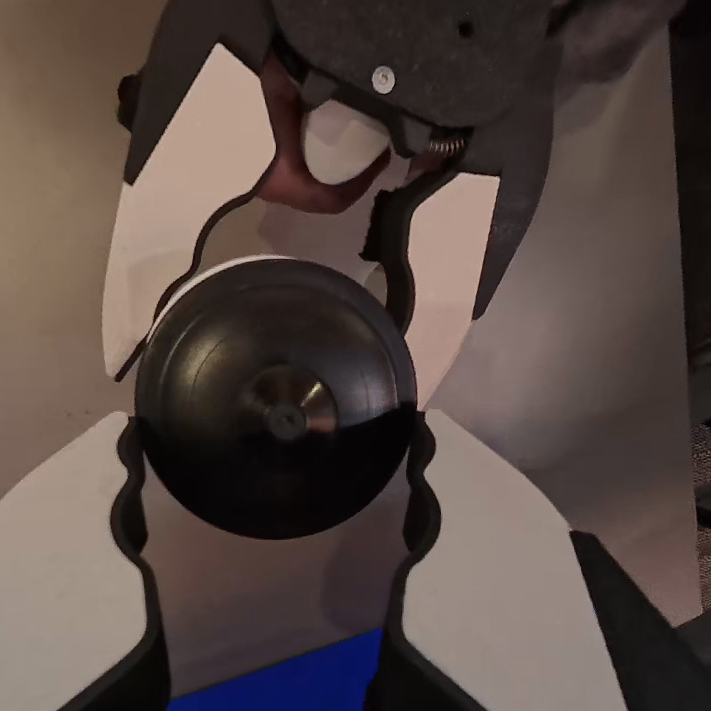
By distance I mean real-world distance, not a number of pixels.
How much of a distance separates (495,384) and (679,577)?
21.8cm

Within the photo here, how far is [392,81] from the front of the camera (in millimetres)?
158

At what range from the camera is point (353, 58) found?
0.154 meters

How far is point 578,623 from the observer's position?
2.89 inches

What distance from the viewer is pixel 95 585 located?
70mm

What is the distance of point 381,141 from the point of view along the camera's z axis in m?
0.183

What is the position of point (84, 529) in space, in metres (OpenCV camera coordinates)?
(-0.044, 0.028, 0.080)

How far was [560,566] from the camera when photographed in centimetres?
8.3

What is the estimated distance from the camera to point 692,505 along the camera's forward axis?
420 mm

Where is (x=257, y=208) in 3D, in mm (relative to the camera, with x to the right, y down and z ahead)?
(-59, -78, 324)

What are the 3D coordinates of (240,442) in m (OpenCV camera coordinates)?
(-0.026, 0.020, 0.116)

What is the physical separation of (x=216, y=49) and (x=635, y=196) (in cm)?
30.6

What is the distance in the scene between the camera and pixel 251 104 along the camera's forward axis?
15.3 centimetres

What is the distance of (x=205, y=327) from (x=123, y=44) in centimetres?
25.2

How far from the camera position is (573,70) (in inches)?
11.22
